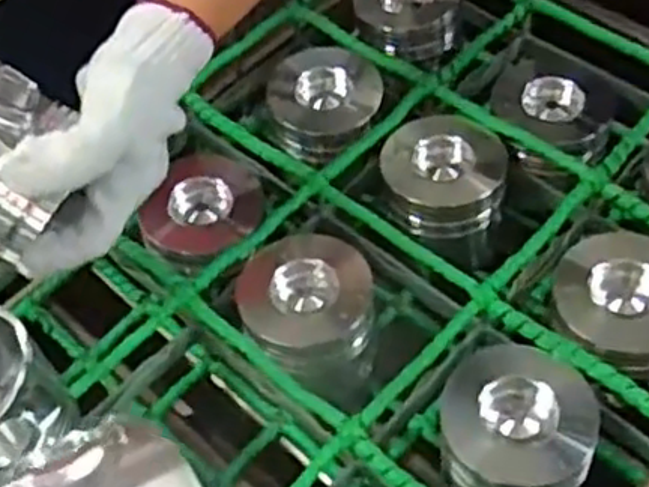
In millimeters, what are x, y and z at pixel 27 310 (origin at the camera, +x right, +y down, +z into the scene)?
(-239, 54, 740)

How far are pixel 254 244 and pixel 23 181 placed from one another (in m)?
0.221

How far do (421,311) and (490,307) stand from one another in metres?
0.121

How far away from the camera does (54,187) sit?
19.16 inches

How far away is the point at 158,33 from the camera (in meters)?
0.518

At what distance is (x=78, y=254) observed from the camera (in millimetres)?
549

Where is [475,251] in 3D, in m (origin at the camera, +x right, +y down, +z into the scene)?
(0.119, 0.006, 0.731)

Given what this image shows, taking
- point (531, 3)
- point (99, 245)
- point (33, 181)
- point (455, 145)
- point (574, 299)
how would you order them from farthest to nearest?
point (531, 3) > point (455, 145) > point (574, 299) > point (99, 245) > point (33, 181)

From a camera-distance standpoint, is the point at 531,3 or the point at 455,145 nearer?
the point at 455,145

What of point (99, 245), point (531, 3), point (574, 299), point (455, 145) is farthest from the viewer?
point (531, 3)

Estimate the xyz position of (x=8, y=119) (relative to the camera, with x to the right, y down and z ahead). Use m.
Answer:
(-0.176, -0.069, 0.510)

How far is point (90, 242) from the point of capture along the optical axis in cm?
54.5

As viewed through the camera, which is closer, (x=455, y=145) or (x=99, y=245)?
(x=99, y=245)

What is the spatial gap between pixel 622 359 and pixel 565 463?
3.73 inches

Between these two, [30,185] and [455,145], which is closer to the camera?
[30,185]

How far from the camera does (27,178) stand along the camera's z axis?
0.476 m

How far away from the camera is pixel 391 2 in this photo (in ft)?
2.676

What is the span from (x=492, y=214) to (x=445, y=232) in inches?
1.54

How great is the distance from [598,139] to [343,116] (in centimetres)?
20.1

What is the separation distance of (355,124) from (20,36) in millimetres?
285

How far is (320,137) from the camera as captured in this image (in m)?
0.752

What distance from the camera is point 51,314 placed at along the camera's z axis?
2.437 feet

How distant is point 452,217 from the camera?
2.304 feet
